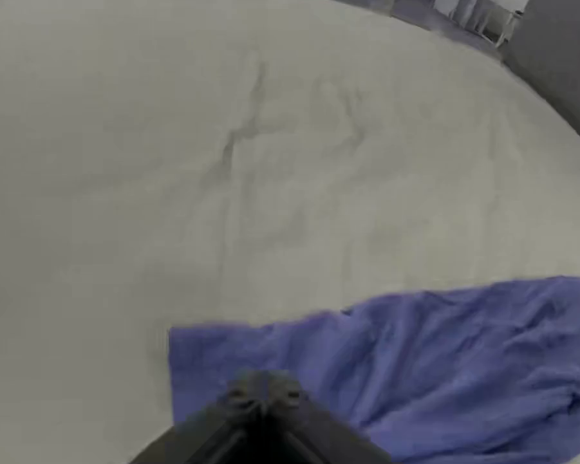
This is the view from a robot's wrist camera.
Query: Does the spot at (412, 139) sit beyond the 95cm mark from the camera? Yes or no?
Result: no
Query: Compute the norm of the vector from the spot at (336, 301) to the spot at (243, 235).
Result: roughly 9.7cm
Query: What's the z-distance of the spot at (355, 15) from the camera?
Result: roughly 109.2cm
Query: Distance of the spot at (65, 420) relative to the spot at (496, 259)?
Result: roughly 44.2cm
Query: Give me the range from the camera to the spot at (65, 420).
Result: roughly 17.7cm
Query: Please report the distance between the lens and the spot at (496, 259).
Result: roughly 38.9cm
